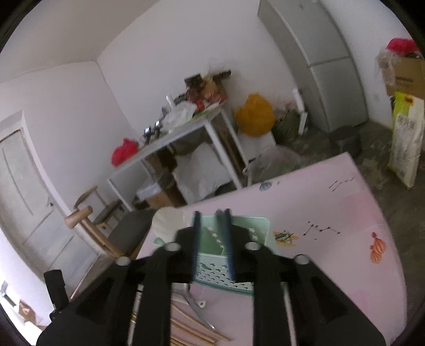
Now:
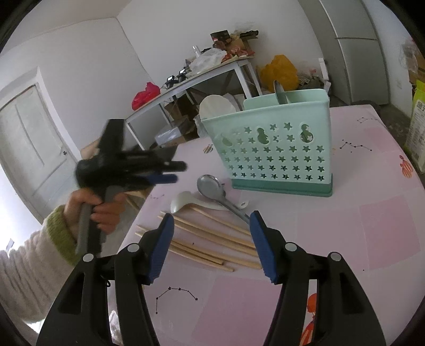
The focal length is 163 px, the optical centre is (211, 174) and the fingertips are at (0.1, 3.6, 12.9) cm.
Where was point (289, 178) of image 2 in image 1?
[241, 287]
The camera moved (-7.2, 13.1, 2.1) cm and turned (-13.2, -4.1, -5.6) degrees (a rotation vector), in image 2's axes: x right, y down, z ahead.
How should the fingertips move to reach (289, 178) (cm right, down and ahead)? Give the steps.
Match in image 1: (241, 287)
Lens distortion: too large to triangulate
Estimated depth ~ 23.2 cm
Right of the camera ~ 12.1 cm
Down from the camera ~ 0.6 cm
From the fingertips = (right, down, depth) - fingertips = (12.1, 0.6, 23.2) - (0.1, 3.6, 12.9) = (12.0, -3.0, 10.3) cm
Between the fingers? no
